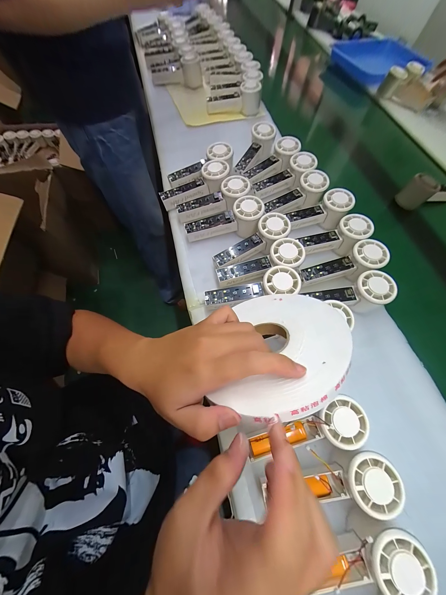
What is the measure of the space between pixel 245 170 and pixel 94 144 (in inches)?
15.77

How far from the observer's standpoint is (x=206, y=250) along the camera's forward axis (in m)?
0.420

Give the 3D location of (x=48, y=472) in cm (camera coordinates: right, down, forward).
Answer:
(-19.6, 19.7, 23.8)

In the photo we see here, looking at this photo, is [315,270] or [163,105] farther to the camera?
[163,105]

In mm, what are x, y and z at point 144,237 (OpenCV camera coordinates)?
(-300, -231, 810)

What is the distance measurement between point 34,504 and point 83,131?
2.292 ft

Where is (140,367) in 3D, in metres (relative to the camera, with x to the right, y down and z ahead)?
(-0.077, 0.066, 0.199)

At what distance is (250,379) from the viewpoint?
0.172 meters

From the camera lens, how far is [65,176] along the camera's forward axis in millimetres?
899

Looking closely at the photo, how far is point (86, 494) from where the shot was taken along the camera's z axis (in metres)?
0.263

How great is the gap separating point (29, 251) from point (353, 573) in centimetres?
126.2

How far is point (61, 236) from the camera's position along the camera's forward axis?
101.7 centimetres

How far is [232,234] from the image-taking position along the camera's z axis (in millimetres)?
429

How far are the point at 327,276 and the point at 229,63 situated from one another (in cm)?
80.0

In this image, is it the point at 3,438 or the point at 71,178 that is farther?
the point at 71,178

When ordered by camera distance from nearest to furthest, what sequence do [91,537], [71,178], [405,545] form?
1. [405,545]
2. [91,537]
3. [71,178]

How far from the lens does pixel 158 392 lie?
174 millimetres

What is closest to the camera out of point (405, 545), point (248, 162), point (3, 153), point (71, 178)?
point (405, 545)

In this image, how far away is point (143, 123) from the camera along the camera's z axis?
1.990 ft

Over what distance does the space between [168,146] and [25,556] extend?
2.585 ft

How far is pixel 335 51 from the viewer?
84.8 cm

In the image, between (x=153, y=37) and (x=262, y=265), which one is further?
(x=153, y=37)

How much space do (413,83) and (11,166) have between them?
1567 millimetres
